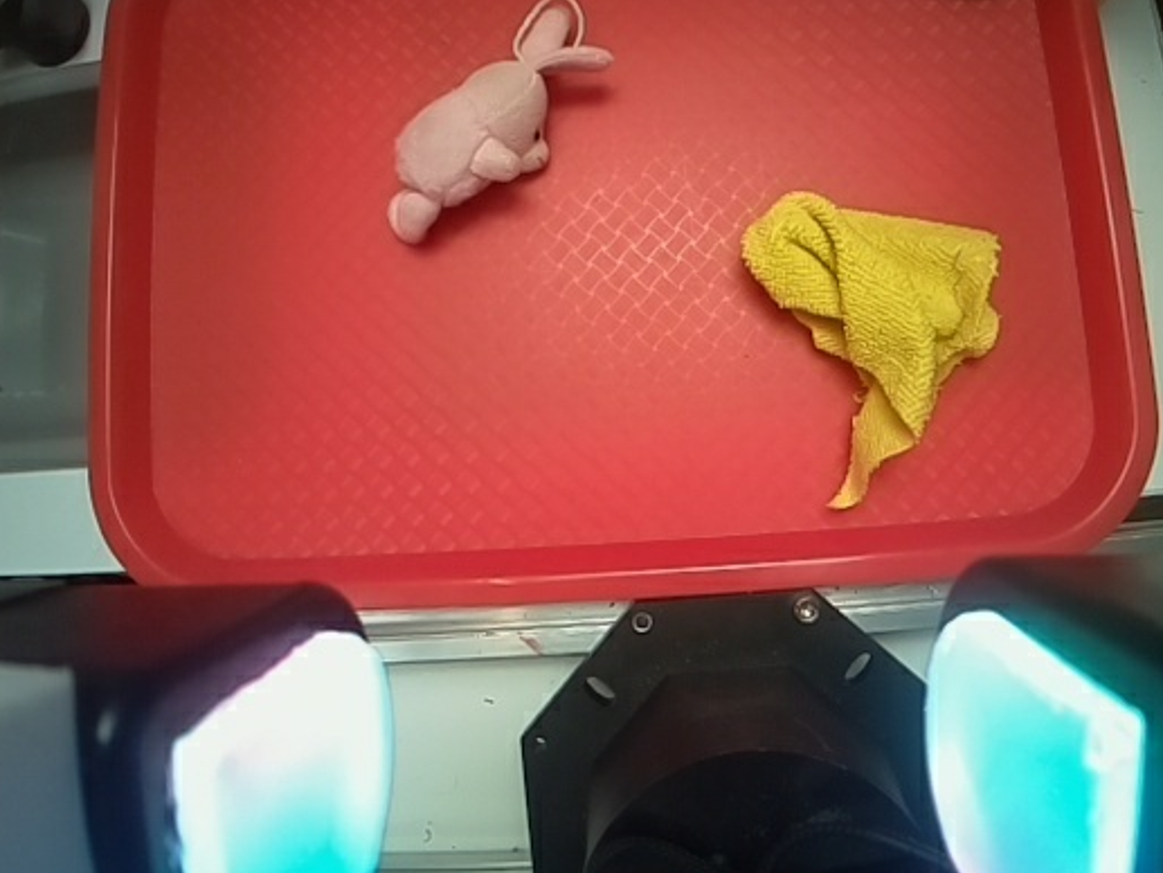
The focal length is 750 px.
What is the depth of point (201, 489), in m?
0.312
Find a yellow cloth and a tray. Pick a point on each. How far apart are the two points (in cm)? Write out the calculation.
Yellow cloth: pixel (882, 320), depth: about 28.4 cm
Tray: pixel (511, 419), depth: about 31.1 cm
Difference in the image plane: about 15.2 cm
Depth difference = 31.1 - 28.4 = 2.7 cm
Distance = sqrt(difference in the image plane^2 + depth difference^2) = sqrt(15.2^2 + 2.7^2) = 15.4 cm
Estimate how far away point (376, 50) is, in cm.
32.7
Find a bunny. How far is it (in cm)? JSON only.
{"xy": [478, 138], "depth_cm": 29.5}
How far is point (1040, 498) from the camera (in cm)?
30.1
